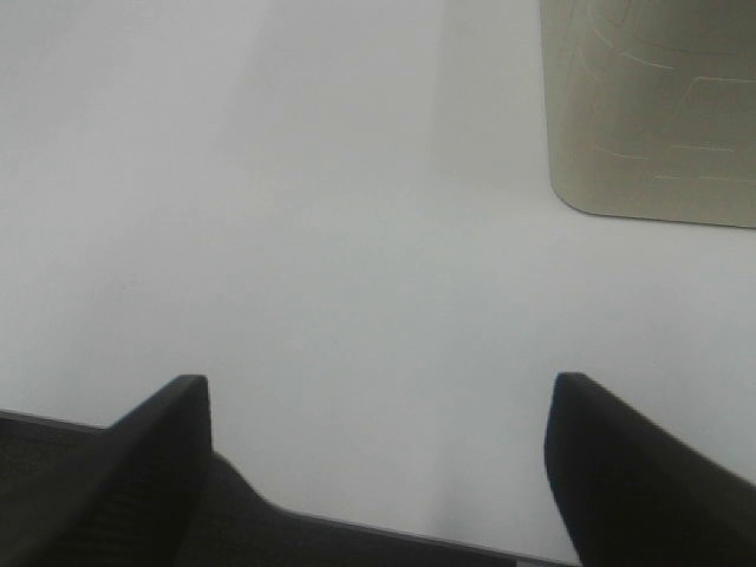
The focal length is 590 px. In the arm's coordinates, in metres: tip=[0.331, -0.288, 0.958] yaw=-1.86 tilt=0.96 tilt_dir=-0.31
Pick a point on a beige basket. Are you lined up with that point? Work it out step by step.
Beige basket: at (650, 106)
Where the gripper would land if it went straight down: (357, 564)
Gap right in the picture ≈ 0.147 m
Gap up in the picture ≈ 0.197 m
Picture right, in the arm's axes = (cos(yaw), sin(yaw)) = (cos(-1.86), sin(-1.86)) = (-0.285, -0.958)
Picture up, in the arm's axes = (-sin(yaw), cos(yaw)) = (0.958, -0.285)
Move = gap right × picture right + gap up × picture up = 0.147 × (-0.285, -0.958) + 0.197 × (0.958, -0.285) = (0.147, -0.197) m
New position = tip + move = (0.331, -0.288) + (0.147, -0.197) = (0.478, -0.485) m
Length of the move = √(0.147² + (-0.197)²) = 0.246 m
Lined up (within 0.02 m)? 0.246 ≥ 0.02, so no
